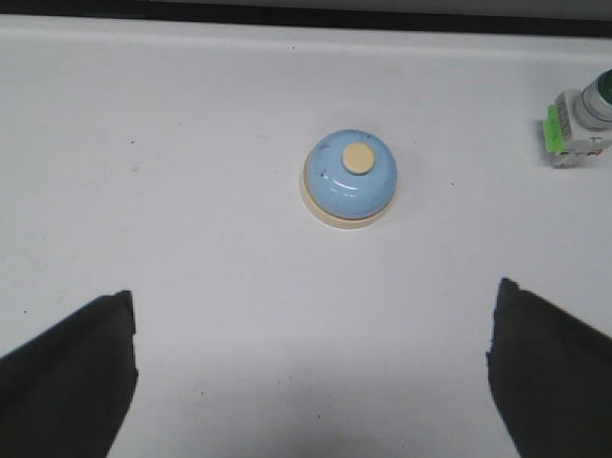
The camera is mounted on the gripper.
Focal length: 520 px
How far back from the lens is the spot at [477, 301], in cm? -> I'd estimate 33.6cm.
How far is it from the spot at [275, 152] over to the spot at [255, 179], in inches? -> The distance is about 1.0in.
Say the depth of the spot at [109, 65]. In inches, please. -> Roughly 14.2in.
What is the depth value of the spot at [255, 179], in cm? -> It's 34.7cm away.
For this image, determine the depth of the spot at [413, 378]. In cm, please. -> Estimated at 31.7cm.
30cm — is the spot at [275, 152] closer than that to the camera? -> No.
